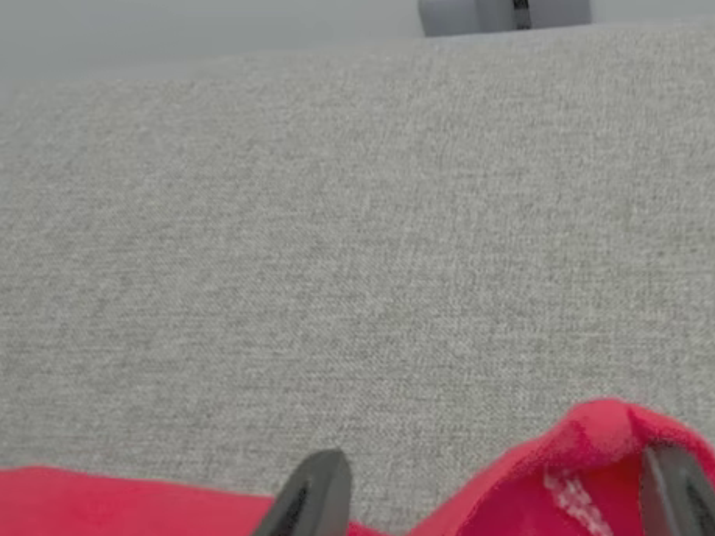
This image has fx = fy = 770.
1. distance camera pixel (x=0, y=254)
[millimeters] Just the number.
229
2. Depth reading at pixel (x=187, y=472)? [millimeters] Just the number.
156
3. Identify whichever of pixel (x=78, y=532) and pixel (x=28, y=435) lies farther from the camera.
pixel (x=28, y=435)
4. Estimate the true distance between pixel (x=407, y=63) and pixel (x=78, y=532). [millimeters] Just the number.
167
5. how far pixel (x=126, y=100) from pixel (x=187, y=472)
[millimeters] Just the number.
158
